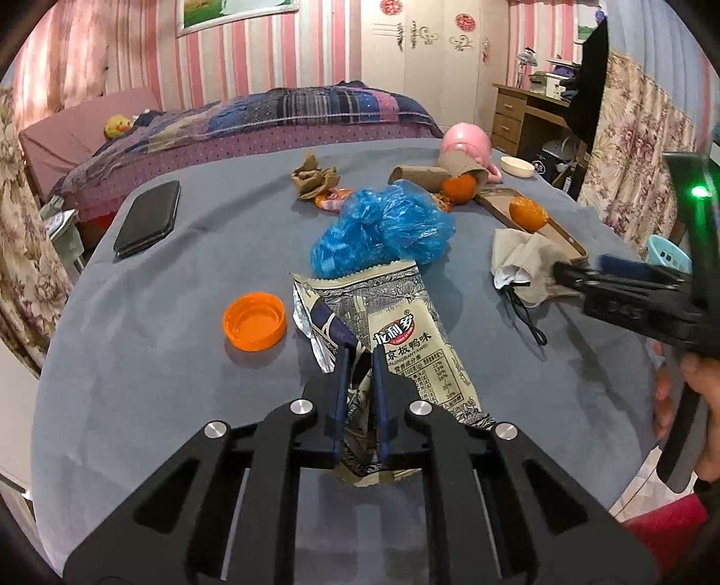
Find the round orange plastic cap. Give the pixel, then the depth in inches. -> 254,321, 6.6 in
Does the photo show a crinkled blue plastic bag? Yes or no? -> yes
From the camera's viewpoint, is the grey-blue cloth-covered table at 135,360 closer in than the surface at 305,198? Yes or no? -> yes
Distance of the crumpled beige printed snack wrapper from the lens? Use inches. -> 4.7
